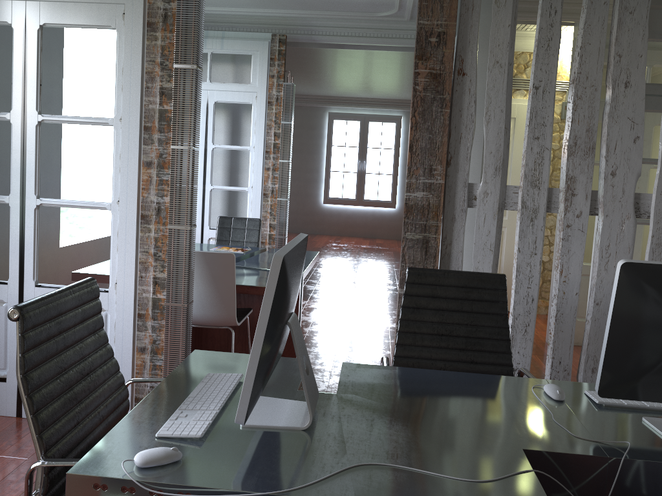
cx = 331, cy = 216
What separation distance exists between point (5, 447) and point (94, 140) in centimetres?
155

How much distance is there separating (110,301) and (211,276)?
0.56 m

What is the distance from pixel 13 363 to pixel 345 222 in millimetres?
9747

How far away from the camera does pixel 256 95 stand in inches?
234

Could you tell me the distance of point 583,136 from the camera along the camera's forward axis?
2647mm

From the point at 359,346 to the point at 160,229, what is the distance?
2.31 m

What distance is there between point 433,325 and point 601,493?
39.6 inches

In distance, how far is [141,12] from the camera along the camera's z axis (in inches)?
112

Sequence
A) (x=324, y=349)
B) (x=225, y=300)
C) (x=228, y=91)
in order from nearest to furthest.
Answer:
(x=225, y=300)
(x=324, y=349)
(x=228, y=91)

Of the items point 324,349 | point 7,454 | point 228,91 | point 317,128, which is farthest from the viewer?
point 317,128

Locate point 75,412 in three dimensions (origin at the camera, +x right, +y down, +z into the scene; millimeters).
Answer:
(-718, 552, 1607)

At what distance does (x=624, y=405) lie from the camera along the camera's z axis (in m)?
1.77

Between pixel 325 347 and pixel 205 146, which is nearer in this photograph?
pixel 325 347

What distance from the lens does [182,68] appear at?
2.80m

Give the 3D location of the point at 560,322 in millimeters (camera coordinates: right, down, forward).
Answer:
(1092, 507, 2719)

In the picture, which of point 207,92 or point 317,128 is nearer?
point 207,92

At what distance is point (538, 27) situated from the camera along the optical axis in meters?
2.63

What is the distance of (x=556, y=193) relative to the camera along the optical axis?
8.84ft

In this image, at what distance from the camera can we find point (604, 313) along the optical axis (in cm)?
270

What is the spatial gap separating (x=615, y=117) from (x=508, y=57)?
56 cm

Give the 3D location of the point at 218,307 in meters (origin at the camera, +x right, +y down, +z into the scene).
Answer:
(-0.65, 0.53, 3.34)

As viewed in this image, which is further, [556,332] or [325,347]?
[325,347]

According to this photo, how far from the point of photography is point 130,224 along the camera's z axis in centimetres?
292
